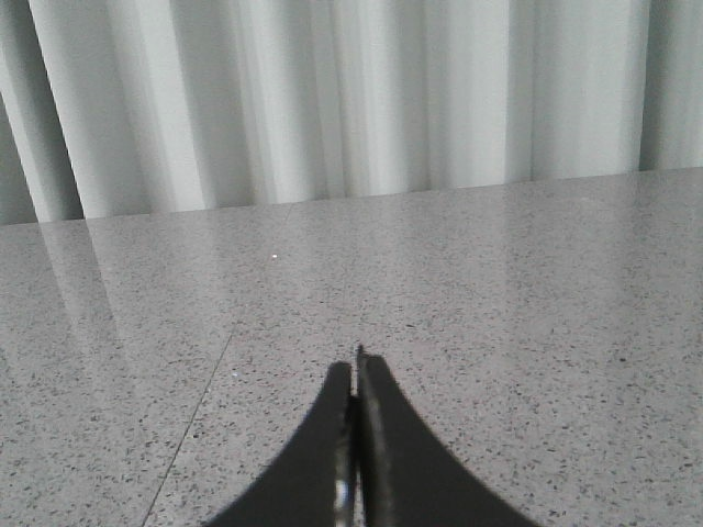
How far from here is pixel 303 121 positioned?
67.6cm

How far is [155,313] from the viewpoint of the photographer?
16.64 inches

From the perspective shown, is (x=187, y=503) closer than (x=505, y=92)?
Yes

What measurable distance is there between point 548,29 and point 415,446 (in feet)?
2.30

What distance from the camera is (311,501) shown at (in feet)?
0.22

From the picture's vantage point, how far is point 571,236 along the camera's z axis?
0.50 m

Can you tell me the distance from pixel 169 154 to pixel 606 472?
2.007 feet

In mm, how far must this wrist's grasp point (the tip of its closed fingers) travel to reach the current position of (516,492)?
145

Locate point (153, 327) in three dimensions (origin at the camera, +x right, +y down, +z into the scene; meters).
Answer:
(-0.143, 0.056, 0.398)

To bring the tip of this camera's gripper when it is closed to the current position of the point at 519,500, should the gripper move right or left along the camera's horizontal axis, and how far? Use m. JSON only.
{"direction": "right", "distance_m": 0.066}

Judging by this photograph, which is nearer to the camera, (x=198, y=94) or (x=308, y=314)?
(x=308, y=314)

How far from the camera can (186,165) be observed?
0.69 metres

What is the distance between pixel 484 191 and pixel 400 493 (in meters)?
0.64

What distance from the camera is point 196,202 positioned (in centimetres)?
70.0

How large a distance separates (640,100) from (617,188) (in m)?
0.13

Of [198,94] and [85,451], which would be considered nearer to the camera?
[85,451]

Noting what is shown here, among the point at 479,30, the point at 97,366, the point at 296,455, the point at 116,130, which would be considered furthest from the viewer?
the point at 116,130

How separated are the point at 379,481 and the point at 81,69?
0.71 meters

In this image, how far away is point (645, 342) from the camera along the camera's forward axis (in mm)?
323

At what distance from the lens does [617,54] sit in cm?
65.3

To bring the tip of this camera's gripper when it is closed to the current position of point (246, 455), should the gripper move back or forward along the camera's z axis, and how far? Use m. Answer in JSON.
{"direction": "forward", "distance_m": 0.145}

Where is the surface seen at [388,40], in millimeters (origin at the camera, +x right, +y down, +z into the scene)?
(48, -250, 646)

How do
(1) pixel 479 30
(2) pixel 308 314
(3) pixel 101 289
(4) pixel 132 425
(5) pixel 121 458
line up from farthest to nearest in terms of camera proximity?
(1) pixel 479 30 → (3) pixel 101 289 → (2) pixel 308 314 → (4) pixel 132 425 → (5) pixel 121 458

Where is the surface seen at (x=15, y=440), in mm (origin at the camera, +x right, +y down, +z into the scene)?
(-175, 100, 287)

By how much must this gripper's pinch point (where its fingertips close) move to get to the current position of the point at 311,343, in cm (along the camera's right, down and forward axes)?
(-2.7, 2.9, 24.0)

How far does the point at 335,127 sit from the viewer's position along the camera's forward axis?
702 mm

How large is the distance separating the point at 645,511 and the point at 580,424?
53mm
